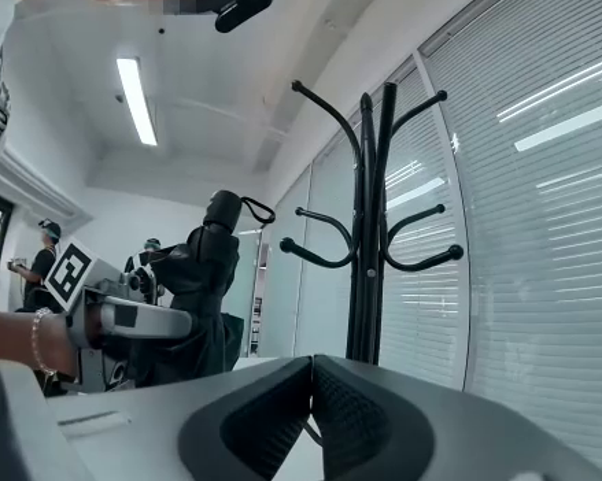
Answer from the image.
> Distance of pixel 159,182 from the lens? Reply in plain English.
Around 156.9in.
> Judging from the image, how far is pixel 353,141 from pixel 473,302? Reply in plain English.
It comes to 25.8in.
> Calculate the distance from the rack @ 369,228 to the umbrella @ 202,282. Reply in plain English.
Around 12.6in.
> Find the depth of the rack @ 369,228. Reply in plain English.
It's about 16.1in away.
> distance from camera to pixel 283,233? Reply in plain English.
About 113.7in from the camera.
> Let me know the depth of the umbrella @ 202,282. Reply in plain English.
9.7in from the camera.
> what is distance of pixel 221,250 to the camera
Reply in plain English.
Somewhere near 10.5in.
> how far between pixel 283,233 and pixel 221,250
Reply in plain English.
I'd say 103.4in.
